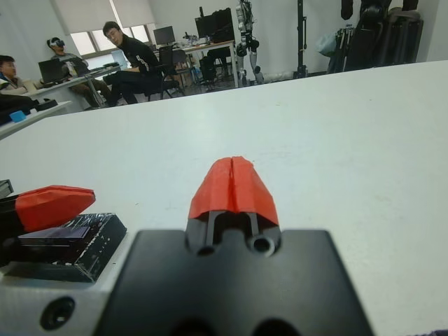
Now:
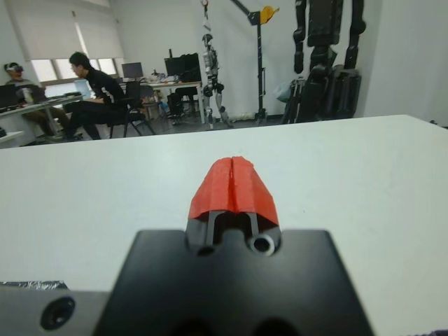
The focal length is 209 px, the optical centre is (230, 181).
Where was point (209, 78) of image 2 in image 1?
[243, 34]
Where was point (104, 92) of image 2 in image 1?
[139, 60]
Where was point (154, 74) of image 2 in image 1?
[185, 37]
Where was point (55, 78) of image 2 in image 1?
[94, 50]
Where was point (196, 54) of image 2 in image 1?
[228, 10]
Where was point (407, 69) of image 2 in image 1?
out of view
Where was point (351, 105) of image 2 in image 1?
[409, 57]
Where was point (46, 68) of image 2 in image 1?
[85, 40]
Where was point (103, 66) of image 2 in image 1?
[136, 34]
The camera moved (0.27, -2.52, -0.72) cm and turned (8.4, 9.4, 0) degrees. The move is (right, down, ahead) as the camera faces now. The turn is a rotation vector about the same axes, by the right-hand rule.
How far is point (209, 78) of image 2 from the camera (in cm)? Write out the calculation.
In image 1: (243, 34)
Lens distortion: small
Without the rotation = (243, 34) rotated by (-8.4, -9.4, 0) degrees = (209, 75)
Shift in y = 75 - 78 = -3 px, too small to triangulate
Estimated depth: about 259.9 cm
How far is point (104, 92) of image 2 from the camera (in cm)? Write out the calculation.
In image 1: (139, 60)
Lens distortion: small
Without the rotation = (139, 60) rotated by (-8.4, -9.4, 0) degrees = (103, 90)
Shift in y = 90 - 92 = -2 px, too small to triangulate
Estimated depth: about 243.4 cm
